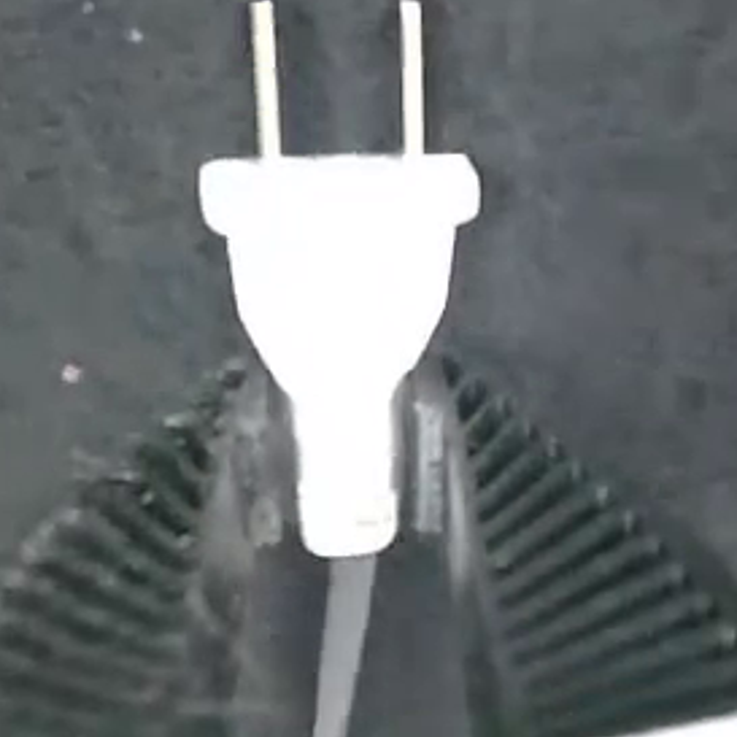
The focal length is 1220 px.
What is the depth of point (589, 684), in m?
0.085
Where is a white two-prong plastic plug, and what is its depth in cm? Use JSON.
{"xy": [338, 238], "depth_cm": 10.8}
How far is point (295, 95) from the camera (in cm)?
11.1
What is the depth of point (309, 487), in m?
0.116
